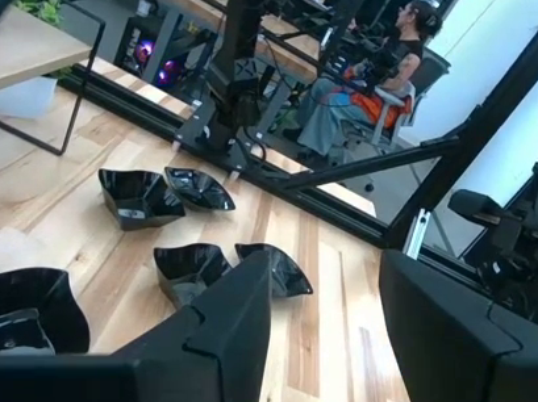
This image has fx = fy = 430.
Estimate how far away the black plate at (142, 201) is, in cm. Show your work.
Physical size ≈ 8.3 cm
Opposite edges: (106, 201), (172, 192)
Size in the image = √((172 - 106)² + (201 - 192)²) = 67 px
Distance = focal length × physical size / size in the image = 430 × 8.3 / 67 = 53.3 cm
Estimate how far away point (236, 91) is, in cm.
65.5
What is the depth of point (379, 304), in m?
0.628
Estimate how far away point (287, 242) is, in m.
0.639
